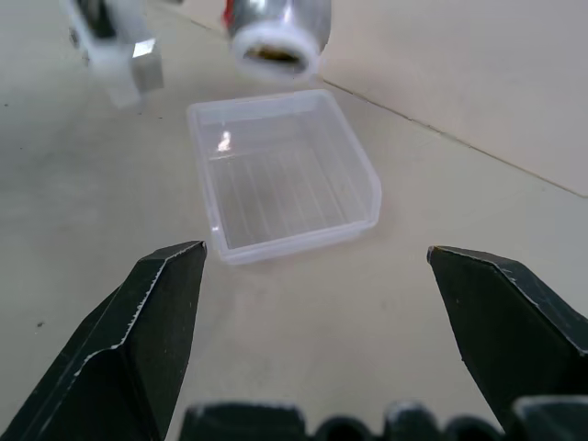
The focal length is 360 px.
<question>whats closer to the camera the box seen at (286, 175) or point (237, 254)</question>
<answer>Point (237, 254) is in front.</answer>
<question>Please report how much more distance separates the camera from point (303, 109) than from point (129, 298). [cm]</question>
<answer>My estimate is 22.1 cm.</answer>
<question>Find how much deeper point (278, 282) is than point (544, 324) in this image. [cm]</question>
<answer>About 15.7 cm.</answer>
<question>Is point (266, 298) in excess of 10 cm from the lens? True or false?</question>
<answer>true</answer>
<question>Distance from the box seen at (286, 175) to point (266, 298), in cm?</question>
<answer>I'd say 9.8 cm.</answer>
<question>Please estimate how far point (237, 254) lies from point (303, 109). [cm]</question>
<answer>I'd say 13.7 cm.</answer>
